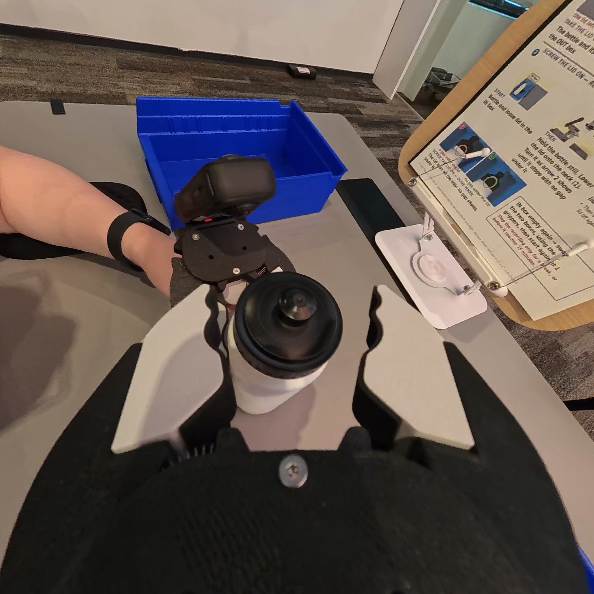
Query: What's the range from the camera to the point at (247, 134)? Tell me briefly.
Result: The depth of the point at (247, 134) is 19.6 inches.
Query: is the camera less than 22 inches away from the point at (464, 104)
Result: yes
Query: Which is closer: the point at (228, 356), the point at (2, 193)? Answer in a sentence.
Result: In the comparison between the point at (228, 356) and the point at (2, 193), the closer to the camera is the point at (228, 356).
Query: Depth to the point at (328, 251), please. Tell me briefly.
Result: The camera depth at the point at (328, 251) is 18.4 inches.
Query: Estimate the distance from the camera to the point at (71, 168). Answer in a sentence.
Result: The photo places the point at (71, 168) at a depth of 16.4 inches.
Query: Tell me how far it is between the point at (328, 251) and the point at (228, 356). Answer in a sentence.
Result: As the crow flies, the point at (328, 251) to the point at (228, 356) is 13.0 inches.
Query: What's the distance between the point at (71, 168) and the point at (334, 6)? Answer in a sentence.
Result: From the point at (71, 168) to the point at (334, 6) it is 122.3 inches.
